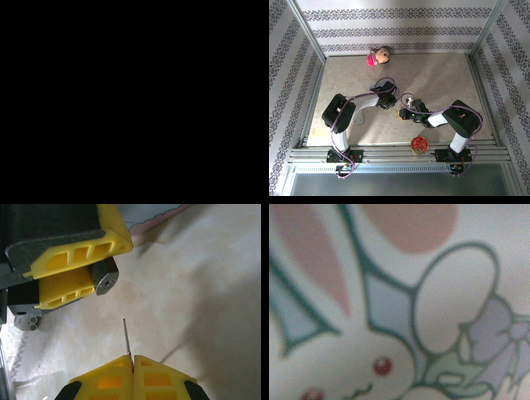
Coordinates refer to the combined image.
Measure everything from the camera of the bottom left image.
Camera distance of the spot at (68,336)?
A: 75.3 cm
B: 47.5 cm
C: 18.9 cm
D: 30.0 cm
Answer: C: 18.9 cm
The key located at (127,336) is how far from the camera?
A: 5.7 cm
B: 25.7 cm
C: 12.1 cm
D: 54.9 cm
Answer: C: 12.1 cm
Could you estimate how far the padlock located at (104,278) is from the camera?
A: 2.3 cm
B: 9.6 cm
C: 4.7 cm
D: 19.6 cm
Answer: B: 9.6 cm
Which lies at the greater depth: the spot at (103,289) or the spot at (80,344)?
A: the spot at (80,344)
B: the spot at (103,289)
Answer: A: the spot at (80,344)
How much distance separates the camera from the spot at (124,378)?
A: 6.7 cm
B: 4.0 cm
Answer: A: 6.7 cm
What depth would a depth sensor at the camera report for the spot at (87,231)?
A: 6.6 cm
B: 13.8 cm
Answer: A: 6.6 cm
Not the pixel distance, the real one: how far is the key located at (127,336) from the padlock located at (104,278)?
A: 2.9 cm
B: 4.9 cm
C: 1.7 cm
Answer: B: 4.9 cm
